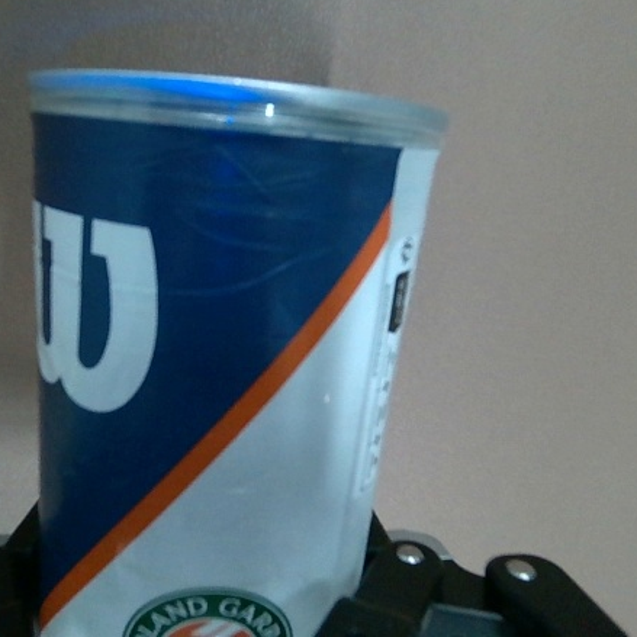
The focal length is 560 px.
In the wrist camera image, does the gripper need to move up or down to point straight at the can at (x=228, y=224)? Answer in a sentence. To point right at the can at (x=228, y=224), the image-frame shift for the gripper is up.
Left/right offset of the can at (x=228, y=224) with respect to the end effector? Measure in cm. Answer in a sentence. The arm's lateral step to align the jaws with the can at (x=228, y=224) is 0.8 centimeters right.
